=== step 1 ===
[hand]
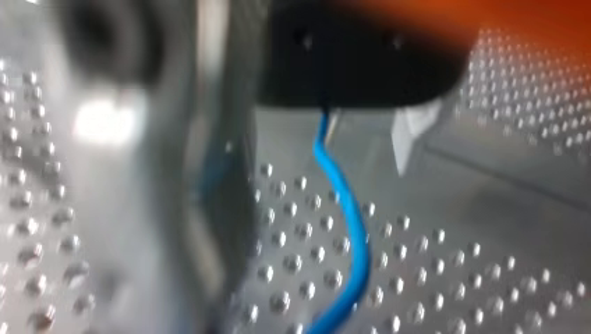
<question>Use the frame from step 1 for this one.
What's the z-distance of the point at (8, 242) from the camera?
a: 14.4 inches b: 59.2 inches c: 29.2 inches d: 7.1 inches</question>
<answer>d</answer>
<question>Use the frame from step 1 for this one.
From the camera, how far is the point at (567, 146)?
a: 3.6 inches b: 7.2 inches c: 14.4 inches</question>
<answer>c</answer>
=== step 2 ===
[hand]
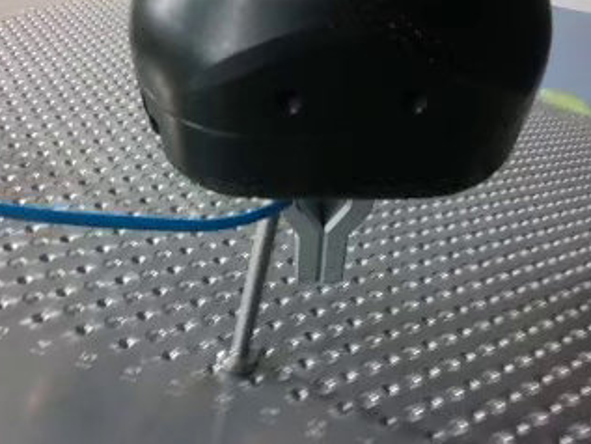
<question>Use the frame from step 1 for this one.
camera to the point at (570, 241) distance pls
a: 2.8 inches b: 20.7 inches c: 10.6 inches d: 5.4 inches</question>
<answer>c</answer>
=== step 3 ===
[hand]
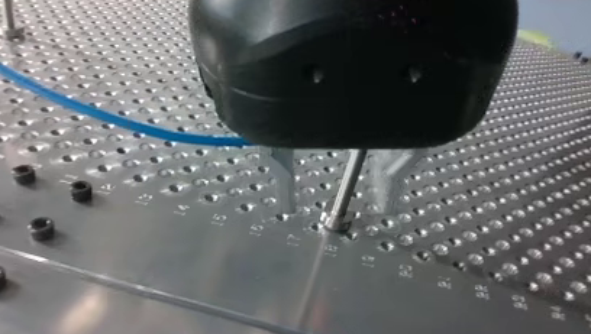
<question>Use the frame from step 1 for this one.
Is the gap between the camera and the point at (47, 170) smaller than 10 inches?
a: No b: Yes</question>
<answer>b</answer>
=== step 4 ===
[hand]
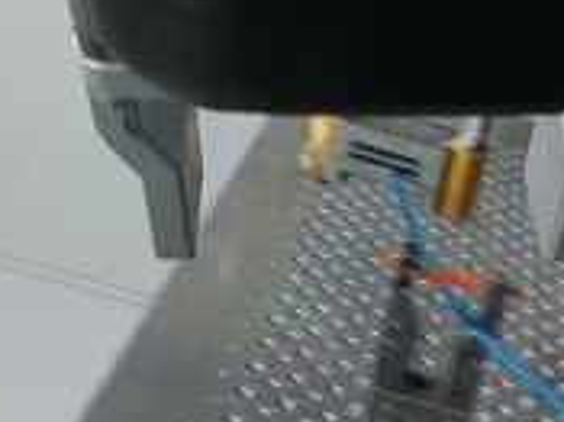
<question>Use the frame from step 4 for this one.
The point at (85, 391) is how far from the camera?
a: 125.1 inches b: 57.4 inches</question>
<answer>b</answer>
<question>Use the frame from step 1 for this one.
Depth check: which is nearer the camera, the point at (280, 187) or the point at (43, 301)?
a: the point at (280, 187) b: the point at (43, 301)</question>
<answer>b</answer>
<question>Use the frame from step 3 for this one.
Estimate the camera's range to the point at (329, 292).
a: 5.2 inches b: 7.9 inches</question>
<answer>b</answer>
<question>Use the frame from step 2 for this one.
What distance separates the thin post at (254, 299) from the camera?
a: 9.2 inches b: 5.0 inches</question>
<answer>a</answer>
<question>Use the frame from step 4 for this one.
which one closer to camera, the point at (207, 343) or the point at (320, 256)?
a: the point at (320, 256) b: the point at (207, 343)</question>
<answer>b</answer>
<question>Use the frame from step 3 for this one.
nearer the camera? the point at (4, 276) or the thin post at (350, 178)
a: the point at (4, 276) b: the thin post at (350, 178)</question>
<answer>a</answer>
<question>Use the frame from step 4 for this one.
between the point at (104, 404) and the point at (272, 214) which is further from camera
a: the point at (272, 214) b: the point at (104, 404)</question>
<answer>a</answer>
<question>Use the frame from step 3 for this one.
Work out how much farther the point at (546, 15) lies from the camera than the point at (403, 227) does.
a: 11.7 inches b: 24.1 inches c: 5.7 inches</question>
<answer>b</answer>
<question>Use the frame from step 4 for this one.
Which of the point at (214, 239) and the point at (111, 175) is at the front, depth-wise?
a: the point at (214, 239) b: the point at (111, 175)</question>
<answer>a</answer>
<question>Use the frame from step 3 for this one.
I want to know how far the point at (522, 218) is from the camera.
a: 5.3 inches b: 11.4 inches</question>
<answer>b</answer>
